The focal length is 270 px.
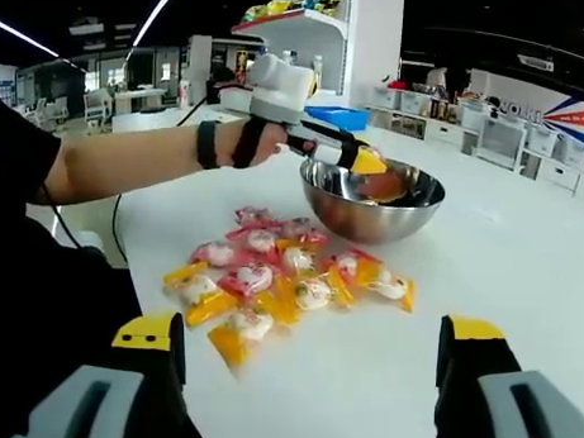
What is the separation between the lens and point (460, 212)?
0.45 meters

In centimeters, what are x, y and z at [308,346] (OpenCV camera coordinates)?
(1.3, 11.2, 21.4)

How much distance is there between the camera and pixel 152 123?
1.11m

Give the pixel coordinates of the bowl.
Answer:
[373,201]

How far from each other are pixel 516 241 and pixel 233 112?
4.794 feet

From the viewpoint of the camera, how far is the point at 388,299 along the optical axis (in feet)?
0.87

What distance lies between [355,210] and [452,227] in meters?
0.25

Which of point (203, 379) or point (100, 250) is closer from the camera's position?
point (203, 379)

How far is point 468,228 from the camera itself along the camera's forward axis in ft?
1.31

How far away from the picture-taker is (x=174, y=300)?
0.25 meters

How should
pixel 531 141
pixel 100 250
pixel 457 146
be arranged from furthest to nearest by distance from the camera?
1. pixel 457 146
2. pixel 531 141
3. pixel 100 250

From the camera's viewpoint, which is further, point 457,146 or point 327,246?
point 457,146

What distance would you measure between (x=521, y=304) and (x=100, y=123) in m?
6.33

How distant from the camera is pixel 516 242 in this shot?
353mm

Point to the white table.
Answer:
(546, 265)

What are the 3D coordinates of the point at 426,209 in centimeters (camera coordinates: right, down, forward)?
(14.5, -0.8, 26.4)

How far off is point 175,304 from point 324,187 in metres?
0.26

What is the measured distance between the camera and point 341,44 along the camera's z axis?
1.10 metres

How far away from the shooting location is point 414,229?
292 millimetres
